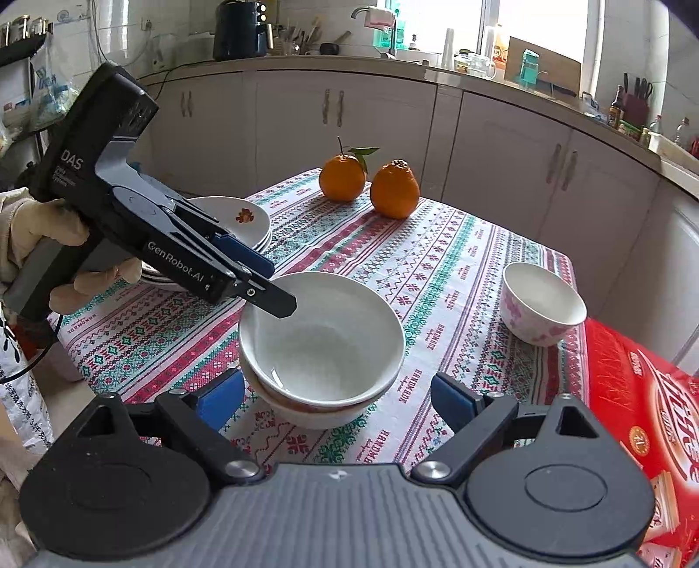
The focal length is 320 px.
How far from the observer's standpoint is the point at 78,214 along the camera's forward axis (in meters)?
0.138

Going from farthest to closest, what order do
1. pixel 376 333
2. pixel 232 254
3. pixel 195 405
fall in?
pixel 232 254, pixel 376 333, pixel 195 405

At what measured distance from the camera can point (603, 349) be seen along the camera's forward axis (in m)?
0.327

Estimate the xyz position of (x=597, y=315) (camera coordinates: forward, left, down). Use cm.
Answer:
(99.0, -102.9, 6.3)

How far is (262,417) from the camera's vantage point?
230mm

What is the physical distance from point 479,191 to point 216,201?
36.12 inches

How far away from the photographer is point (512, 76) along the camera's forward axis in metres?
0.983

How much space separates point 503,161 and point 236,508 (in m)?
1.144

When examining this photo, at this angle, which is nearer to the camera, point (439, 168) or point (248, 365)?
point (248, 365)

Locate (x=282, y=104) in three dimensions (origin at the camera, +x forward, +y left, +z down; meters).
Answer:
(1.134, 0.226, -0.791)

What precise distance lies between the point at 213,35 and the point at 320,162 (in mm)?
932

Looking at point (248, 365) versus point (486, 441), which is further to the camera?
point (248, 365)

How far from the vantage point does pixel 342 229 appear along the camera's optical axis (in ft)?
1.529

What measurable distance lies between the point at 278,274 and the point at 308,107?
102.8 centimetres

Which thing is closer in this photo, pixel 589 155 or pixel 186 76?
pixel 589 155

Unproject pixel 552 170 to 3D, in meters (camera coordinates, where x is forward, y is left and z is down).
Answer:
(0.836, -0.701, -0.424)

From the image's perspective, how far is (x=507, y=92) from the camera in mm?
751

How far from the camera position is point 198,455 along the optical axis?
0.061 m

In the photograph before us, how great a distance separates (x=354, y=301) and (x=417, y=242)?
0.270 meters

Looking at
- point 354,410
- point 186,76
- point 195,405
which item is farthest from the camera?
point 186,76

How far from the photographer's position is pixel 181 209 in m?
0.209

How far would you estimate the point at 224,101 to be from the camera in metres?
1.225

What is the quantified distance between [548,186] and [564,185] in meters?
0.060
